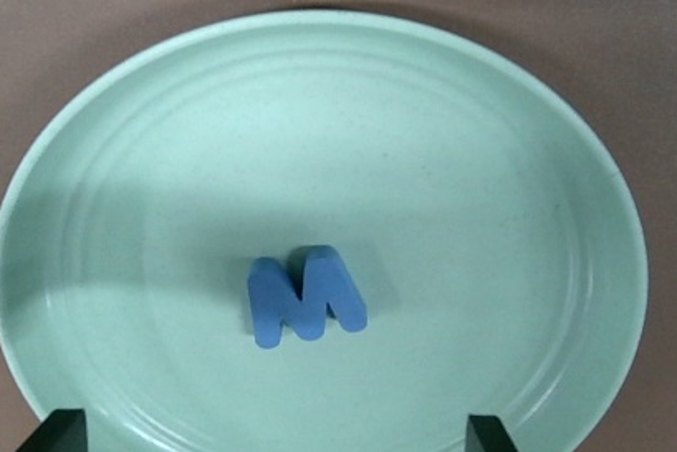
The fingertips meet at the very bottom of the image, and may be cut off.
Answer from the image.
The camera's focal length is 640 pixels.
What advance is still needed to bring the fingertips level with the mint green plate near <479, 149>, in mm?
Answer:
Estimated 36 millimetres.
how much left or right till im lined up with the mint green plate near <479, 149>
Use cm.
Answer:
5.9 centimetres to the right or so.
